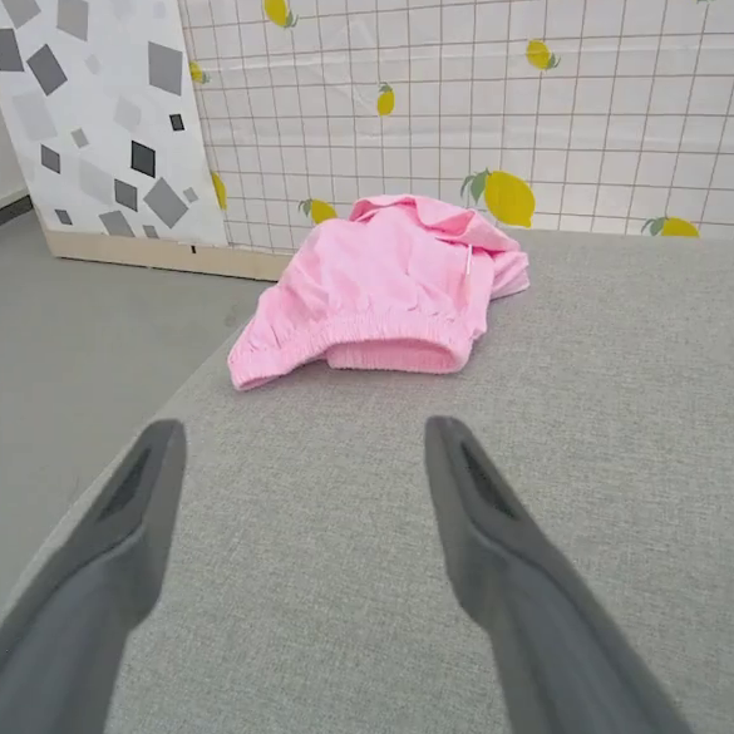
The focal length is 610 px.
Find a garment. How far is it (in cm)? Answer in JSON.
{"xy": [397, 274], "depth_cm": 37.5}
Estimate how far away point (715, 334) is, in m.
0.353
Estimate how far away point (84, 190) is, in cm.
139.2
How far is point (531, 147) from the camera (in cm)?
93.5
